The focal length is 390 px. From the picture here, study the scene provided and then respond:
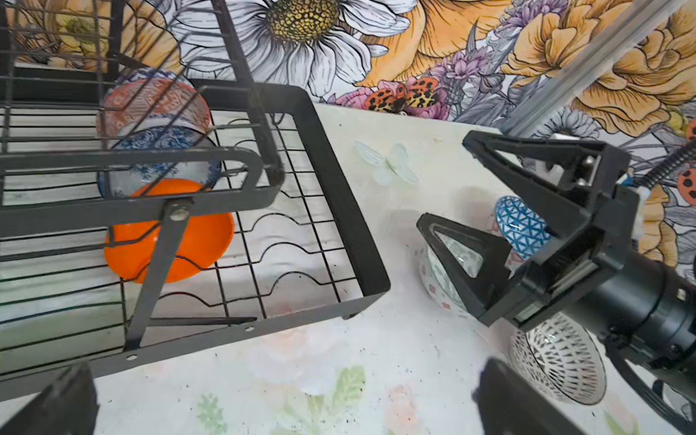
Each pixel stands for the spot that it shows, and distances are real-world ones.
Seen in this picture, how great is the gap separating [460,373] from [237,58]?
0.429 meters

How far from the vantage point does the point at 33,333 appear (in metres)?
0.301

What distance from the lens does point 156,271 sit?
19.9 cm

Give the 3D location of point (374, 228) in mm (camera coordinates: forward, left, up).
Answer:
(559, -33, -11)

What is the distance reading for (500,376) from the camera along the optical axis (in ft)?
0.340

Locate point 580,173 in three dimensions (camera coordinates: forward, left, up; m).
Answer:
(0.261, -0.140, 0.027)

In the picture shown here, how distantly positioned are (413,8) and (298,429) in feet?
1.721

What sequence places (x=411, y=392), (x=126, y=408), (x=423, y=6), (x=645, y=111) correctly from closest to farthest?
1. (x=126, y=408)
2. (x=411, y=392)
3. (x=423, y=6)
4. (x=645, y=111)

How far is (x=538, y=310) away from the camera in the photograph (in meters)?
0.293

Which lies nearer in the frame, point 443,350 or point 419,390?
point 419,390

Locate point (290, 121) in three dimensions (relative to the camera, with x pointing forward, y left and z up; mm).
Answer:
(555, 86, 133)

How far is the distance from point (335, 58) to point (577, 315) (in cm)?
45.7

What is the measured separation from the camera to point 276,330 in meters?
0.391

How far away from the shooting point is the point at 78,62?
45.2cm

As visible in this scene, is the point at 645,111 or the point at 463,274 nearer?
the point at 463,274

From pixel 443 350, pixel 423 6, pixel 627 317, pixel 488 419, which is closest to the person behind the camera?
pixel 488 419

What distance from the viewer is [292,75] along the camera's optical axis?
23.44 inches

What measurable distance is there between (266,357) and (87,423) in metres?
0.322

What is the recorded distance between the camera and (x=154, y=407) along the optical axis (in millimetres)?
331

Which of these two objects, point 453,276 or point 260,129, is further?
point 453,276

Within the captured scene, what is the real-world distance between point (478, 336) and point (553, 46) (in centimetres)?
51.9

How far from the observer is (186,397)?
0.347 m

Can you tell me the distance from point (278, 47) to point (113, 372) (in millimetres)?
431
